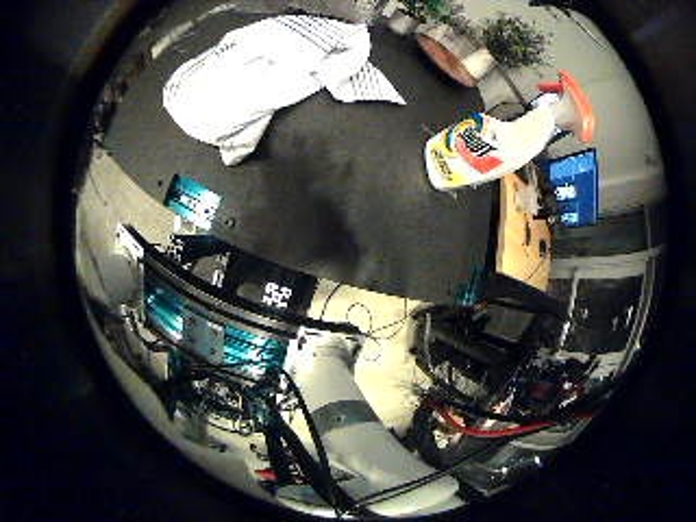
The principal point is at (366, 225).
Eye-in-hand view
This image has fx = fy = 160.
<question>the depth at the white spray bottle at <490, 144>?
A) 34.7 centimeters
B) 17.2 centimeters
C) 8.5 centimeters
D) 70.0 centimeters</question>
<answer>B)</answer>
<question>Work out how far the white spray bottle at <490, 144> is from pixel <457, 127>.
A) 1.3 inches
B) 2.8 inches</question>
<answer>B)</answer>
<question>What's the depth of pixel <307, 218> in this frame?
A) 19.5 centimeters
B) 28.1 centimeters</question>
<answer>A)</answer>
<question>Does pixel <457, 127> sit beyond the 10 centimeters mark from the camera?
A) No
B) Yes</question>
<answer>B)</answer>
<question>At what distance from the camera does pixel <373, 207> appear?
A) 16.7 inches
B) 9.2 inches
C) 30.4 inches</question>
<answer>B)</answer>
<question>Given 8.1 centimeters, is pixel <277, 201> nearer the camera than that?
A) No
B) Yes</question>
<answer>A)</answer>
